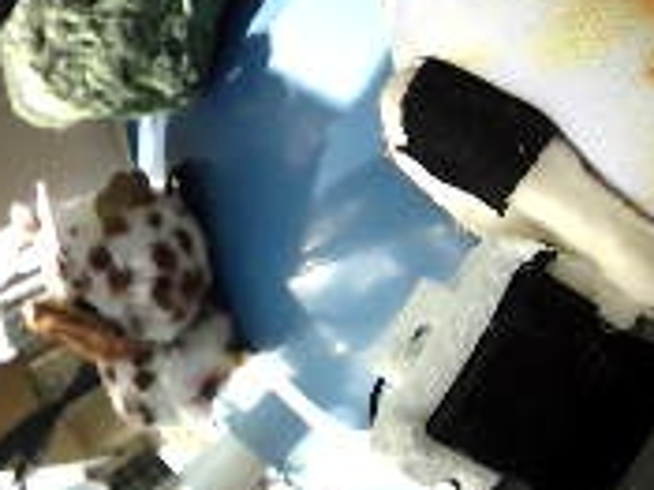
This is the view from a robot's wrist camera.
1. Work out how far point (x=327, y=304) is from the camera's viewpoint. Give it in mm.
110 millimeters or so.
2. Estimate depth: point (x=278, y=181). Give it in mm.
Point (x=278, y=181) sits about 103 millimeters away.
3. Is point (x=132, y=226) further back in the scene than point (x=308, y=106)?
Yes.
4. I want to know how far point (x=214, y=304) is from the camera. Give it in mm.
Depth: 165 millimeters.
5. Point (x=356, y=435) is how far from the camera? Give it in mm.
The depth is 134 millimeters.
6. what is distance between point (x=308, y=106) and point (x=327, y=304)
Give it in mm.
It comes to 71 millimeters.
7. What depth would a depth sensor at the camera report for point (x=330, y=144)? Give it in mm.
Roughly 84 millimeters.
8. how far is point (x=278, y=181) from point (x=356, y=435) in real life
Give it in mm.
134 millimeters
